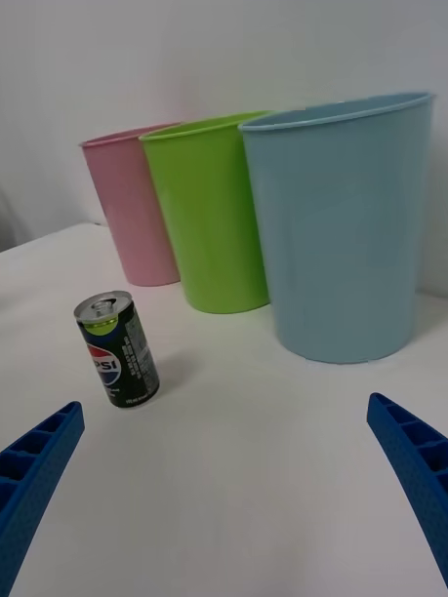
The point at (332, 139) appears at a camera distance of 27.5 centimetres.
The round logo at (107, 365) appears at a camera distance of 34.4 centimetres.
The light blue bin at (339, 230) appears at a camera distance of 31.1 centimetres.
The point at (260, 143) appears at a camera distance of 31.1 centimetres.
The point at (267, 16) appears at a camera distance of 44.5 centimetres.
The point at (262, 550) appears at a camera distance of 23.6 centimetres.
